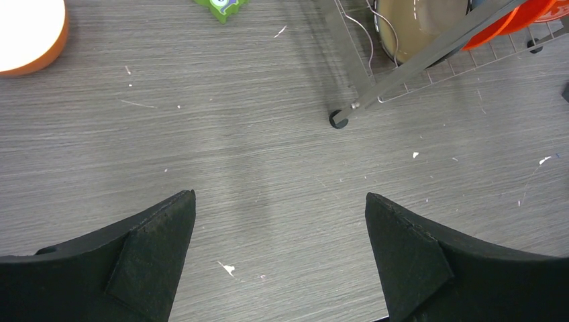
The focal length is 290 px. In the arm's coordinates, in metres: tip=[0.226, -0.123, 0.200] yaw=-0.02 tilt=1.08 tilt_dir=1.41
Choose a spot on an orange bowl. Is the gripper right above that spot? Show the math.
Orange bowl: at (524, 17)
Going straight down, the gripper lands at: (240, 208)
Error right in the image ≈ 0.314 m
Error up in the image ≈ 0.221 m
Image right, in the arm's axes = (cos(yaw), sin(yaw)) = (cos(-0.02), sin(-0.02)) = (1.000, -0.020)
Image up, in the arm's axes = (-sin(yaw), cos(yaw)) = (0.020, 1.000)
Move = error right × image right + error up × image up = 0.314 × (1.000, -0.020) + 0.221 × (0.020, 1.000) = (0.318, 0.215) m
New position = tip + move = (0.226, -0.123) + (0.318, 0.215) = (0.544, 0.092) m
Distance to move = √(0.318² + 0.215²) = 0.384 m
Lined up (within 0.02 m)? 0.384 ≥ 0.02, so no
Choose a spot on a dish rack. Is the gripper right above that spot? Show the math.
Dish rack: at (384, 82)
Going straight down, the gripper lands at: (240, 208)
Error right in the image ≈ 0.109 m
Error up in the image ≈ 0.106 m
Image right, in the arm's axes = (cos(yaw), sin(yaw)) = (cos(-0.02), sin(-0.02)) = (1.000, -0.020)
Image up, in the arm's axes = (-sin(yaw), cos(yaw)) = (0.020, 1.000)
Move = error right × image right + error up × image up = 0.109 × (1.000, -0.020) + 0.106 × (0.020, 1.000) = (0.111, 0.104) m
New position = tip + move = (0.226, -0.123) + (0.111, 0.104) = (0.337, -0.019) m
Distance to move = √(0.111² + 0.104²) = 0.152 m
Lined up (within 0.02 m)? 0.152 ≥ 0.02, so no
